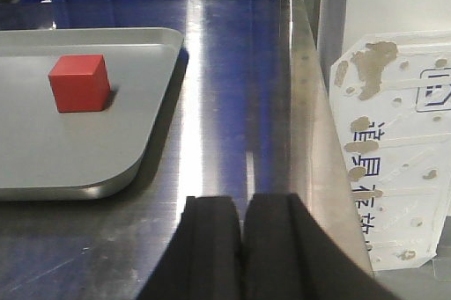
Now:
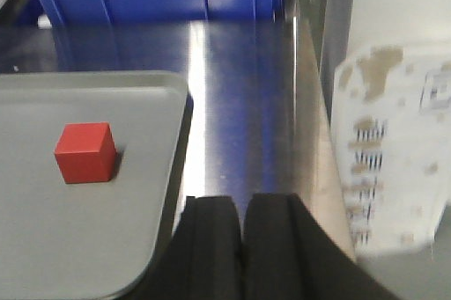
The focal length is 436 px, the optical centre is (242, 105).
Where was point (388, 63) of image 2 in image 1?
[382, 60]
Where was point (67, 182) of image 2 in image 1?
[60, 110]
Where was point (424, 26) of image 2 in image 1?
[417, 22]
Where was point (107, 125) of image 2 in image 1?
[101, 57]
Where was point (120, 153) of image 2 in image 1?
[113, 91]
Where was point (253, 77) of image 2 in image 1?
[247, 37]
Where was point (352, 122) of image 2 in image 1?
[349, 122]
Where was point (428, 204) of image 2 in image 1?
[428, 214]
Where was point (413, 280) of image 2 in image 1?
[415, 296]
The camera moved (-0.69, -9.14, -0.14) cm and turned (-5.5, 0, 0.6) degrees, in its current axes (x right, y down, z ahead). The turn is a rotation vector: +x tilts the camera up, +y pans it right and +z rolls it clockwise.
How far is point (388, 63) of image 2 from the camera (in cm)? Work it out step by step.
In image 1: (382, 60)
Lens distortion: small
With the camera's turn undone = (382, 60) rotated by (5.5, 0, -0.6) degrees = (383, 16)
Parallax in y = 16 − 63 = -47 px
Pixels from centre = 16 − 105 = -89 px
Depth = (focal length × move down − pixels from centre × move ahead) ÷ parallax = (436 × (-9.14) − (-89) × (-0.14)) ÷ (-47) = (-3985.04 − 12.46) ÷ (-47) = -3997.5 ÷ (-47) = 85.1 cm
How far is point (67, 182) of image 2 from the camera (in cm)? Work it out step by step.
In image 1: (60, 110)
Lens distortion: small
With the camera's turn undone = (60, 110) rotated by (5.5, 0, -0.6) degrees = (59, 70)
Parallax in y = 70 − 182 = -112 px
Pixels from centre = 70 − 105 = -35 px
Depth = (focal length × move down − pixels from centre × move ahead) ÷ parallax = (436 × (-9.14) − (-35) × (-0.14)) ÷ (-112) = (-3985.04 − 4.9) ÷ (-112) = -3989.94 ÷ (-112) = 35.6 cm
